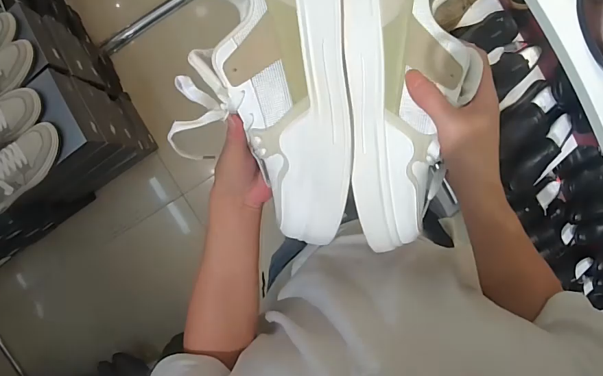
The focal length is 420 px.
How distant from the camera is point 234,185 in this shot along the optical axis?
1.353ft

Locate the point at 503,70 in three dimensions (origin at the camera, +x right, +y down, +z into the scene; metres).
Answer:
(0.497, -0.267, 0.917)

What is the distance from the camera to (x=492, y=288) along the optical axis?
1.197ft

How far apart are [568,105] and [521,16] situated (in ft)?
0.889

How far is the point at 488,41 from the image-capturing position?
2.850 ft

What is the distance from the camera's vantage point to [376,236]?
36.9 cm

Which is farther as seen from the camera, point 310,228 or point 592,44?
point 592,44

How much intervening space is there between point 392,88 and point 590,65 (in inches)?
19.96

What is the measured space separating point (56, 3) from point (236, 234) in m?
1.223

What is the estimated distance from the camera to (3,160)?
72.6 cm

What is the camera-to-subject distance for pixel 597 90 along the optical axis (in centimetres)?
59.7

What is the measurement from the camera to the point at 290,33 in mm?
339

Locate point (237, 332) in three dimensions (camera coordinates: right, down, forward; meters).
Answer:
(-0.065, 0.157, 0.433)

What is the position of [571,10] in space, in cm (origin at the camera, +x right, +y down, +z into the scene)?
(48.5, -28.7, 58.5)

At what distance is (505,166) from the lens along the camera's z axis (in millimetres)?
919

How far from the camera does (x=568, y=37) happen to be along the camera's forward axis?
23.17 inches

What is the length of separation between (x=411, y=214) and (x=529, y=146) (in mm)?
709

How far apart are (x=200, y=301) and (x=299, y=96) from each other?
0.242 metres

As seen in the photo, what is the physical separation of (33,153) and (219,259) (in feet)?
1.967
